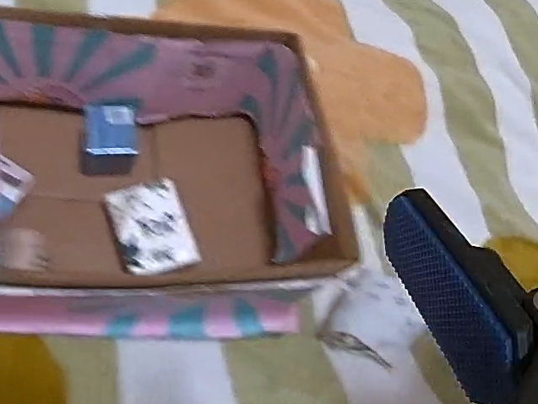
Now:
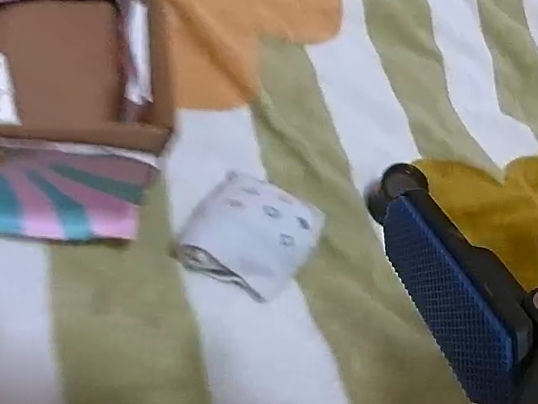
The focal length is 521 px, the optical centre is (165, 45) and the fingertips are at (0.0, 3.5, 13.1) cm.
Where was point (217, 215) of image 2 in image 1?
[361, 307]
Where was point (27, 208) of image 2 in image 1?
[209, 316]
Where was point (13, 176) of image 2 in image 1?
[209, 301]
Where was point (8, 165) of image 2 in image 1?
[212, 297]
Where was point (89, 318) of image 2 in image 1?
[265, 397]
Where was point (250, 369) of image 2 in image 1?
out of view
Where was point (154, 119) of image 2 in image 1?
[341, 254]
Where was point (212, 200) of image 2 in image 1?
[353, 293]
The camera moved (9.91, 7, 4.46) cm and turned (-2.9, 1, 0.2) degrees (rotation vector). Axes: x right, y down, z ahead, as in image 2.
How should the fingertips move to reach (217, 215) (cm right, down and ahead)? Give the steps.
Same point in image 1: (361, 307)
Lens distortion: too large to triangulate
Depth by eye ≈ 28.0 cm
Right of the camera ≈ 2.9 cm
Down from the camera ≈ 9.6 cm
From the fingertips = (right, down, depth) - fingertips = (2.9, 9.6, 28.0) - (0.0, 3.5, 13.1) = (2.9, 6.1, 14.9) cm
If I closed now, would that point be between the fingertips? no
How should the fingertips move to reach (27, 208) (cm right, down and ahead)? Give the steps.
Same point in image 1: (209, 316)
Lens distortion: too large to triangulate
Depth by eye ≈ 26.1 cm
Right of the camera ≈ -7.4 cm
Down from the camera ≈ 8.7 cm
From the fingertips = (right, down, depth) - fingertips = (-7.4, 8.7, 26.1) - (0.0, 3.5, 13.1) = (-7.4, 5.2, 13.0) cm
If I closed now, would that point be between the fingertips? no
